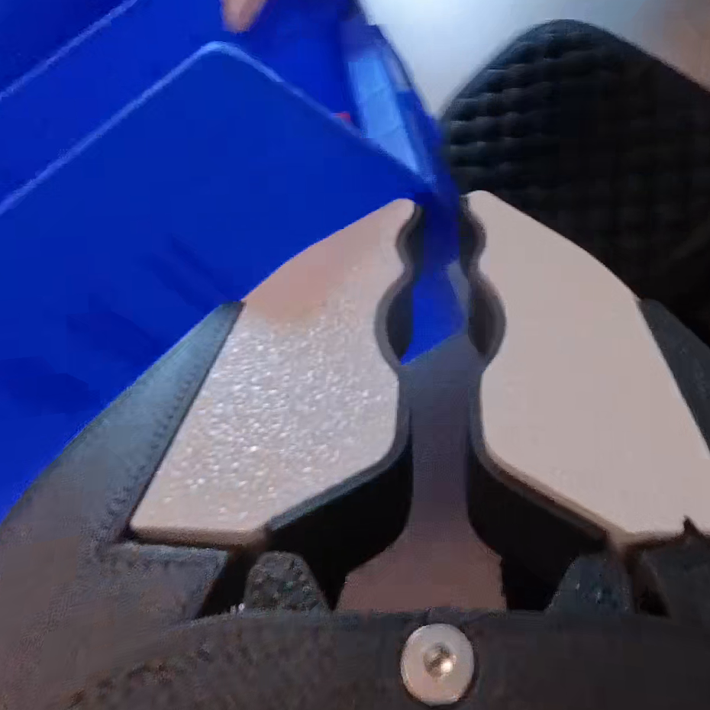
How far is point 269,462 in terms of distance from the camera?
7.6cm

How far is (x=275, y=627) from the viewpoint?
0.059 metres

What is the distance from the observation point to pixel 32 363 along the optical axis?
0.163 m

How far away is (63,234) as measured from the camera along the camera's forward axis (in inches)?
5.47

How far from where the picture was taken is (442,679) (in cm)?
5.8

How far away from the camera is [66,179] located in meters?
0.129

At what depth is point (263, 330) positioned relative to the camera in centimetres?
9.3

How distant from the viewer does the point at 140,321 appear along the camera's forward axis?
161mm

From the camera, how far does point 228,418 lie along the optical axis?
0.082 meters
